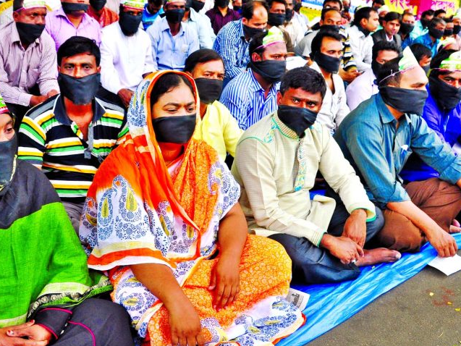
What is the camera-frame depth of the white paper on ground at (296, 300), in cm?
298.6
